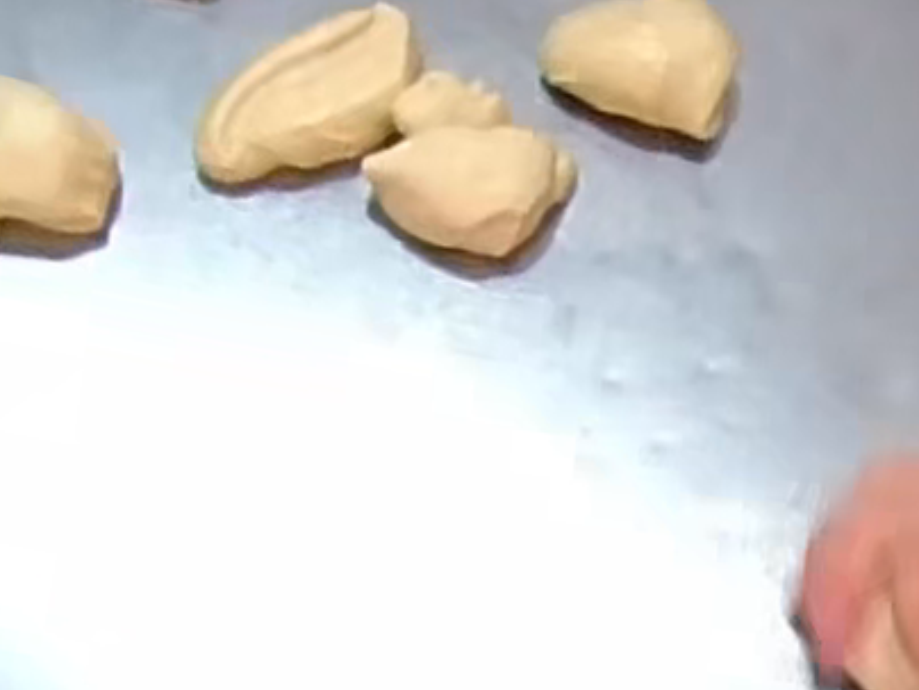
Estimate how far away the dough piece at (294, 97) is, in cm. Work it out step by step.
Endpoints: (196, 165), (420, 53)
Physical size ≈ 8.9 cm
Size in the image = √((420 − 196)² + (165 − 53)²) = 250 px
Focal length ≈ 1650 px
Distance = focal length × physical size / size in the image = 1650 × 8.9 / 250 = 58.7 cm
